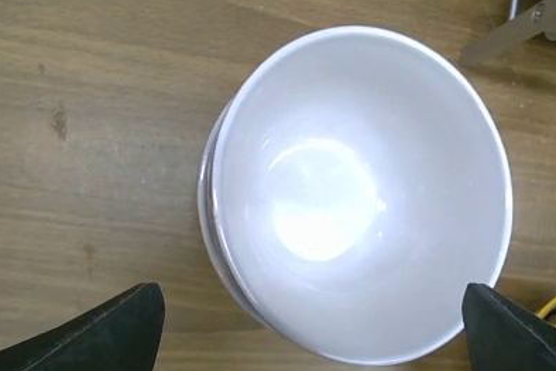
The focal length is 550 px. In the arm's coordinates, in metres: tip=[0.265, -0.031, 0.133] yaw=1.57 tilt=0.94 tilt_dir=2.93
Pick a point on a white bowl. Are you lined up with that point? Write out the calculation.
White bowl: at (361, 199)
Spot straight below the gripper: (275, 282)
Gap right in the picture ≈ 0.044 m
Gap up in the picture ≈ 0.034 m
Picture right, in the arm's axes = (cos(yaw), sin(yaw)) = (cos(1.57), sin(1.57)) = (0.001, 1.000)
Picture up, in the arm's axes = (-sin(yaw), cos(yaw)) = (-1.000, 0.001)
Move = gap right · picture right + gap up · picture up = 0.044 · (0.001, 1.000) + 0.034 · (-1.000, 0.001) = (-0.034, 0.044) m
Target = tip + move = (0.265, -0.031) + (-0.034, 0.044) = (0.231, 0.013) m
Length of the move = √((-0.034)² + 0.044²) = 0.056 m
Lined up (within 0.02 m)? 0.056 ≥ 0.02, so no
